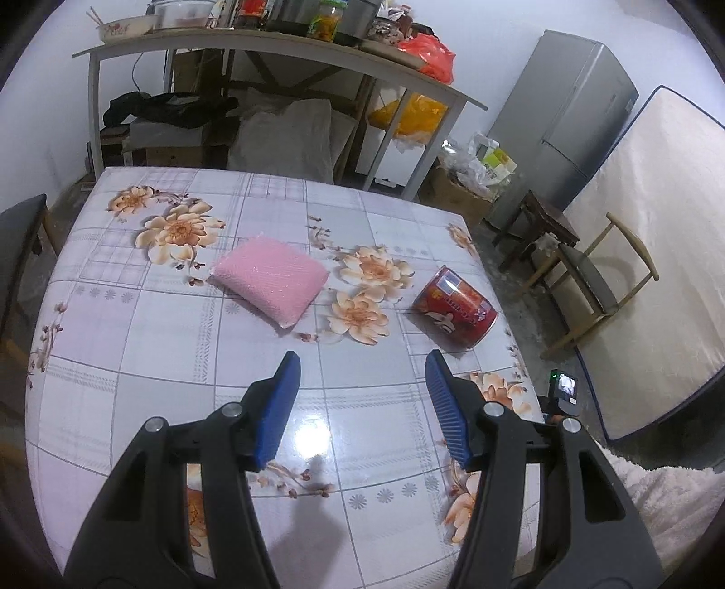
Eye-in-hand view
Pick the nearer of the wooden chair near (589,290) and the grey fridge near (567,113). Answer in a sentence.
In the depth comparison of the wooden chair near (589,290) and the grey fridge near (567,113), the closer one is the wooden chair.
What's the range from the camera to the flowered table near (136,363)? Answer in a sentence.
The flowered table near (136,363) is at a depth of 18.4 centimeters.
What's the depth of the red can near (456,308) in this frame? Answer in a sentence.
Judging by eye, the red can near (456,308) is 30.1 centimeters from the camera.
